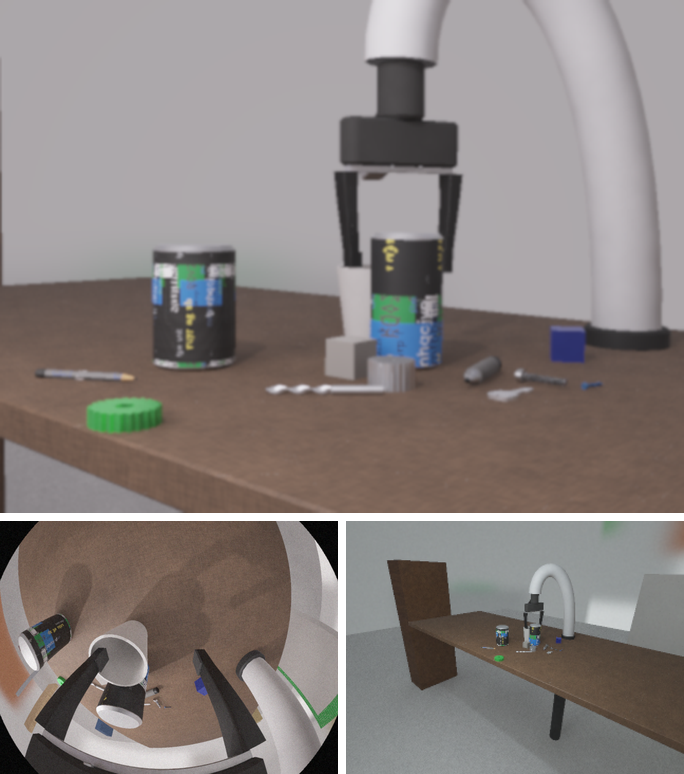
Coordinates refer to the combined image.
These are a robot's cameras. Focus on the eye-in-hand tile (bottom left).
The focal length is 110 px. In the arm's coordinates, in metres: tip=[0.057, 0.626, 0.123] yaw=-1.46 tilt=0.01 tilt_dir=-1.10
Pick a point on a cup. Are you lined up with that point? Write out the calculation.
Cup: pixel (123, 654)
Where the gripper would land: (154, 630)
Error right in the picture ≈ -0.049 m
Error up in the picture ≈ -0.030 m
Picture right, in the arm's axes = (cos(yaw), sin(yaw)) = (cos(-1.46), sin(-1.46)) = (0.111, -0.994)
Picture up, in the arm's axes = (-sin(yaw), cos(yaw)) = (0.994, 0.111)
Move = error right × picture right + error up × picture up = -0.049 × (0.111, -0.994) + (-0.030) × (0.994, 0.111) = (-0.035, 0.045) m
Goal = tip + move = (0.057, 0.626) + (-0.035, 0.045) = (0.022, 0.671) m
Distance to move = √((-0.035)² + 0.045²) = 0.057 m
Lined up (within 0.02 m)? 0.057 ≥ 0.02, so no
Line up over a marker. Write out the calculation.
Marker: pixel (152, 692)
Where the gripper would land: (154, 630)
Error right in the picture ≈ -0.010 m
Error up in the picture ≈ -0.147 m
Picture right, in the arm's axes = (cos(yaw), sin(yaw)) = (cos(-1.46), sin(-1.46)) = (0.111, -0.994)
Picture up, in the arm's axes = (-sin(yaw), cos(yaw)) = (0.994, 0.111)
Move = error right × picture right + error up × picture up = -0.010 × (0.111, -0.994) + (-0.147) × (0.994, 0.111) = (-0.147, -0.006) m
Goal = tip + move = (0.057, 0.626) + (-0.147, -0.006) = (-0.090, 0.620) m
Distance to move = √((-0.147)² + (-0.006)²) = 0.147 m
Already lined up (within 0.02 m)? 0.147 ≥ 0.02, so no
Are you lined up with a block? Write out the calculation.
Block: pixel (200, 687)
Where the gripper would land: (154, 630)
Error right in the picture ≈ 0.097 m
Error up in the picture ≈ -0.117 m
Picture right, in the arm's axes = (cos(yaw), sin(yaw)) = (cos(-1.46), sin(-1.46)) = (0.111, -0.994)
Picture up, in the arm's axes = (-sin(yaw), cos(yaw)) = (0.994, 0.111)
Move = error right × picture right + error up × picture up = 0.097 × (0.111, -0.994) + (-0.117) × (0.994, 0.111) = (-0.106, -0.109) m
Goal = tip + move = (0.057, 0.626) + (-0.106, -0.109) = (-0.049, 0.517) m
Distance to move = √((-0.106)² + (-0.109)²) = 0.152 m
Lined up (within 0.02 m)? 0.152 ≥ 0.02, so no
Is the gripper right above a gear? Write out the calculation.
Gear: pixel (61, 680)
Where the gripper would land: (154, 630)
Error right in the picture ≈ -0.321 m
Error up in the picture ≈ -0.152 m
Picture right, in the arm's axes = (cos(yaw), sin(yaw)) = (cos(-1.46), sin(-1.46)) = (0.111, -0.994)
Picture up, in the arm's axes = (-sin(yaw), cos(yaw)) = (0.994, 0.111)
Move = error right × picture right + error up × picture up = -0.321 × (0.111, -0.994) + (-0.152) × (0.994, 0.111) = (-0.187, 0.302) m
Goal = tip + move = (0.057, 0.626) + (-0.187, 0.302) = (-0.130, 0.928) m
Distance to move = √((-0.187)² + 0.302²) = 0.355 m
Lined up (within 0.02 m)? 0.355 ≥ 0.02, so no
